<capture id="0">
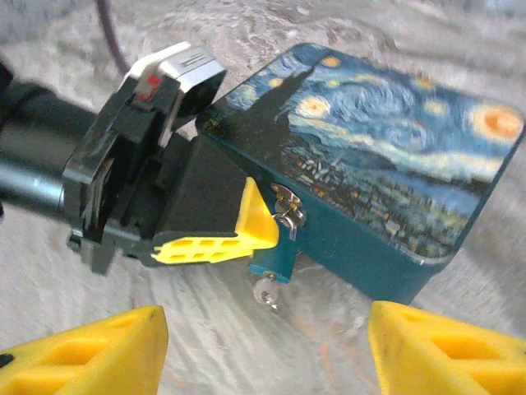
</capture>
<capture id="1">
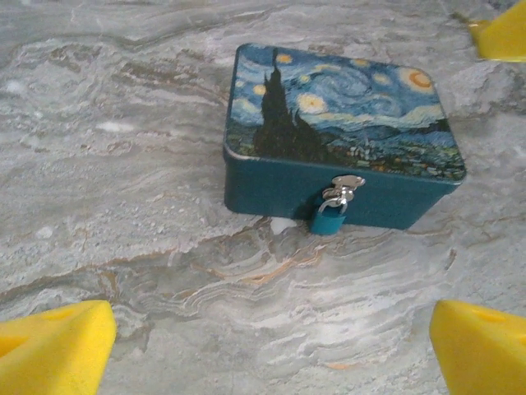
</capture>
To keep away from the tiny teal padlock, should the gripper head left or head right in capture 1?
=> left
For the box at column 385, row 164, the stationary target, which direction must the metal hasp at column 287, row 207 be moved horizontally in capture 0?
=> right
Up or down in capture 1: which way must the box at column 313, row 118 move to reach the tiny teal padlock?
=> down
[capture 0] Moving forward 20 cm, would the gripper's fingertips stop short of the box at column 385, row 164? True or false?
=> false
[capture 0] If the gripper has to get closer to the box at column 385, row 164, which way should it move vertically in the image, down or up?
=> up
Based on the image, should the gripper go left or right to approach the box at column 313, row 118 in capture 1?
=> right
